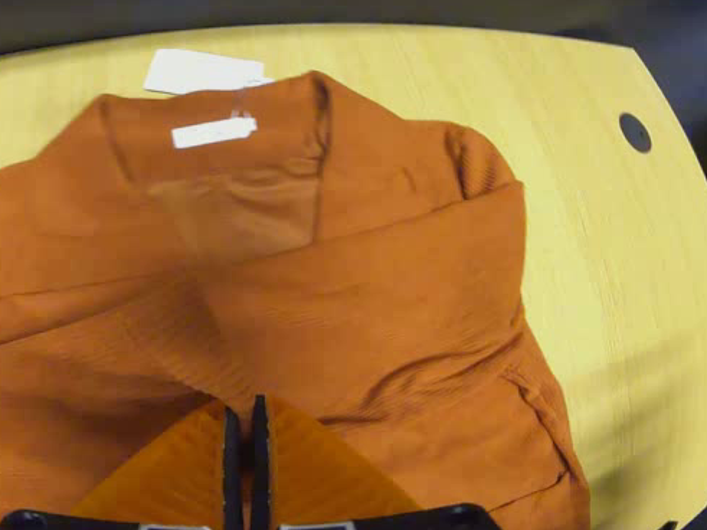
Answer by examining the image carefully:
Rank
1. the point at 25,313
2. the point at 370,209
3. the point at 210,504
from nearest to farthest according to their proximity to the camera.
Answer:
the point at 210,504 < the point at 25,313 < the point at 370,209

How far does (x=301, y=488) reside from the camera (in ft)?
0.319

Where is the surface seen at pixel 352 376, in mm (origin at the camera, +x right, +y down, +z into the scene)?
(1, 53, 187)

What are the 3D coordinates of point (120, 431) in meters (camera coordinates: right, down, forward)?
(-0.088, 0.079, 0.156)

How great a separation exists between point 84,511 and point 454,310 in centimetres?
18.0

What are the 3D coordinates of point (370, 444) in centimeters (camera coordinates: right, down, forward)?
(1.1, 8.9, 18.9)

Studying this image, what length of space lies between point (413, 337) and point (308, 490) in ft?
0.376

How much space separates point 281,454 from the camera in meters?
0.114

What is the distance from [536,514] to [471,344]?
12.9 cm

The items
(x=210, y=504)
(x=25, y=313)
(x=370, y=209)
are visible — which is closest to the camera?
(x=210, y=504)

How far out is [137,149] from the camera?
7.45 inches

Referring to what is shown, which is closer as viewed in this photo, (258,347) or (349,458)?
(349,458)

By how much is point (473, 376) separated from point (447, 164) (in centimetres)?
12.6

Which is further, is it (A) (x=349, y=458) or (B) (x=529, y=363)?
(B) (x=529, y=363)

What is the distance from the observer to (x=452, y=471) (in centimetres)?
20.1

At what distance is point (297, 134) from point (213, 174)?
0.157 ft

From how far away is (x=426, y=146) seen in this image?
243 mm

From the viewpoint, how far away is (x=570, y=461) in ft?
0.739

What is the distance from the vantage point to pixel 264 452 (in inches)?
4.47

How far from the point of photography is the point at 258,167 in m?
0.209

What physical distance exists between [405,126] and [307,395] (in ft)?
0.536

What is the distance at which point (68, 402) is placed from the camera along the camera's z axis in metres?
0.153
